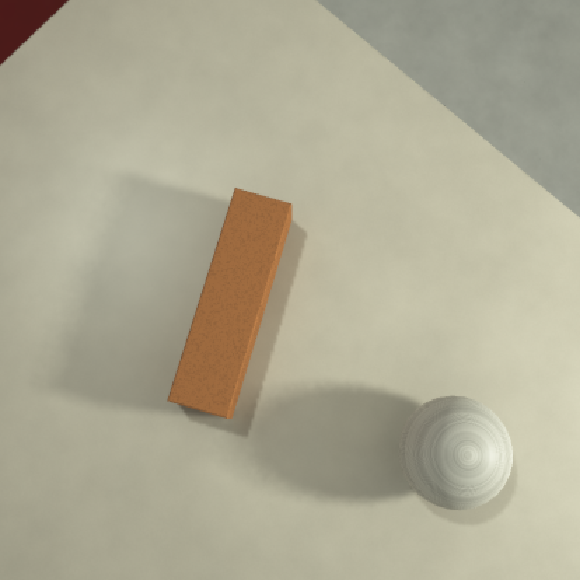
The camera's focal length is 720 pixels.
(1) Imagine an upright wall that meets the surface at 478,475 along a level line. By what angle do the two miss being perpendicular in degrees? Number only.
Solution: 23
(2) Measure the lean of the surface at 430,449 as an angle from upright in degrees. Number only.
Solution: 53
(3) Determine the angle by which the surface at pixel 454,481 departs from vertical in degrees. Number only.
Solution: 60
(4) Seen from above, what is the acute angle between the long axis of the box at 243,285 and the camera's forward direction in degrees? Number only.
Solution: 15
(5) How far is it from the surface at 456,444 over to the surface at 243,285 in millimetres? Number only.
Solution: 133
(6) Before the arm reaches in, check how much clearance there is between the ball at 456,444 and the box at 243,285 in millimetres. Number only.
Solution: 88
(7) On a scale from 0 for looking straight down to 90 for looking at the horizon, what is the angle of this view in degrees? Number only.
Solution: 10
